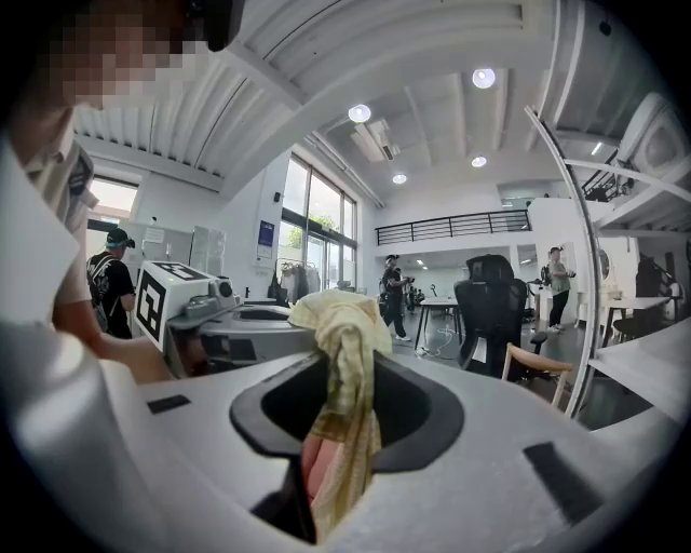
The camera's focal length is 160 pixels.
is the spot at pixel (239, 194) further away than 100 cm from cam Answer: yep
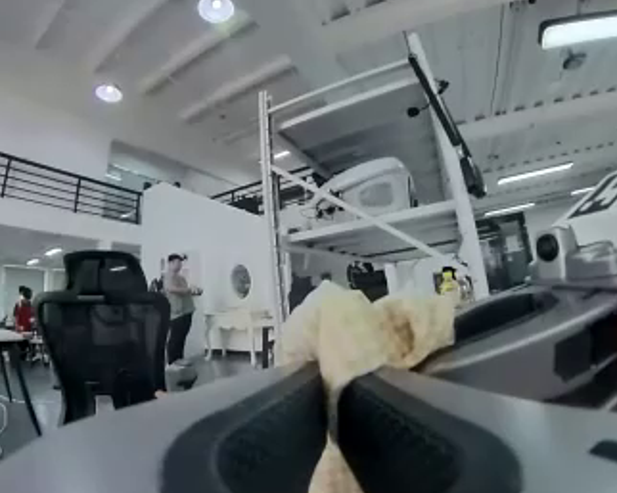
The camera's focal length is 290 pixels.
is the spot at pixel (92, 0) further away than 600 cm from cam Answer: nope
